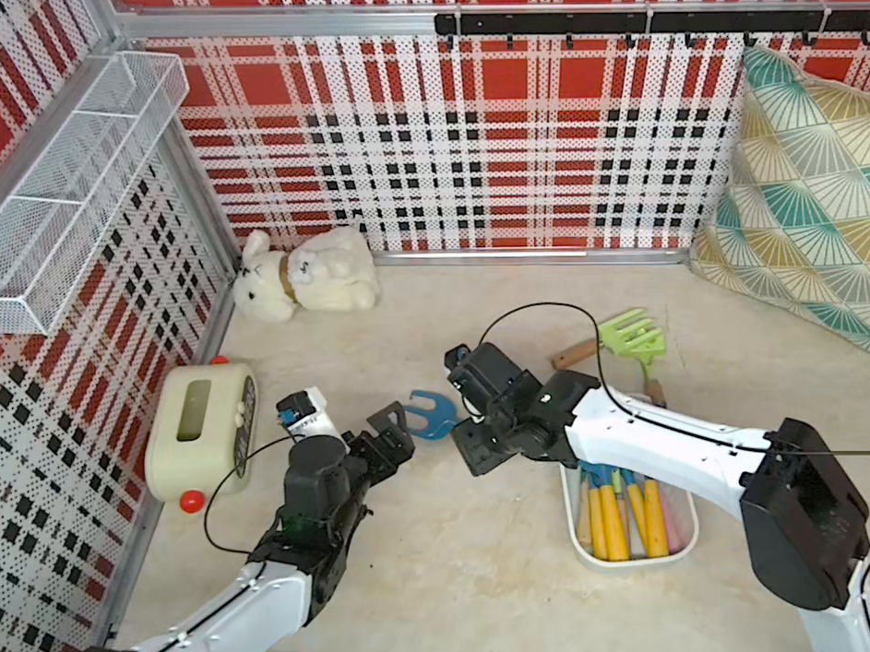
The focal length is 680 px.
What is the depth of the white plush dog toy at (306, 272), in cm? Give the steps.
Opposite edges: (305, 234), (307, 310)
Physical size ≈ 12.6 cm
Apparent size = √((307 - 305)² + (310 - 234)²) = 76 px
Depth = focal length · physical size / apparent size = 680 · 12.6 / 76 = 112.7 cm
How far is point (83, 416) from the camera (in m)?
0.869
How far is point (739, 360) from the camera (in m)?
1.095
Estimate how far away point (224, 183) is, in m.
1.159
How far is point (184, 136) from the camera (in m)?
1.075
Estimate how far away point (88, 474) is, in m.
0.877
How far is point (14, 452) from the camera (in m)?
0.751
